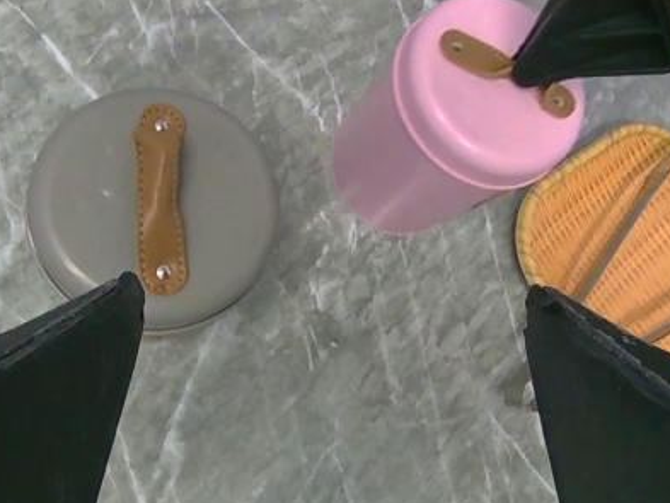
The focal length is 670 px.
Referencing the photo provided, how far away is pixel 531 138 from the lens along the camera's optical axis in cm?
33.9

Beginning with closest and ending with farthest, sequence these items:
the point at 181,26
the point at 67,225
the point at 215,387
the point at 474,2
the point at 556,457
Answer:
the point at 556,457 < the point at 67,225 < the point at 474,2 < the point at 215,387 < the point at 181,26

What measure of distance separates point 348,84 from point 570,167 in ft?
0.60

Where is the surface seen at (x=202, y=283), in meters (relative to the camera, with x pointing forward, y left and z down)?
(0.284, 0.056, 0.013)

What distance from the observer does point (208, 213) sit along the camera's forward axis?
0.952ft

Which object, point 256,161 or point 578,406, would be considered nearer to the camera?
point 578,406

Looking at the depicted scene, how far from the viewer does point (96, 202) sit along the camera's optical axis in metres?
0.28

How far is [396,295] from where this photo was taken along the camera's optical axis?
0.48 meters

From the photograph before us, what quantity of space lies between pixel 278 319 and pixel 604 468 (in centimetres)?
36.2

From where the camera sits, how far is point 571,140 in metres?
0.35

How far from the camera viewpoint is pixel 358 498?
44.9cm

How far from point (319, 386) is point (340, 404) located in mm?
19

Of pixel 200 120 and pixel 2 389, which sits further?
pixel 200 120

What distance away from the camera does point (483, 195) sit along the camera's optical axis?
36.2 centimetres

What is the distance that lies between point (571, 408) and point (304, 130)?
15.31 inches

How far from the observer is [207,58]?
0.47m

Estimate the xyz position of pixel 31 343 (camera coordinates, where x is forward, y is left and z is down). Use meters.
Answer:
(0.105, 0.047, 0.014)

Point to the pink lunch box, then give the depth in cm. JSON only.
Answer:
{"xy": [428, 145], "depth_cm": 34.2}
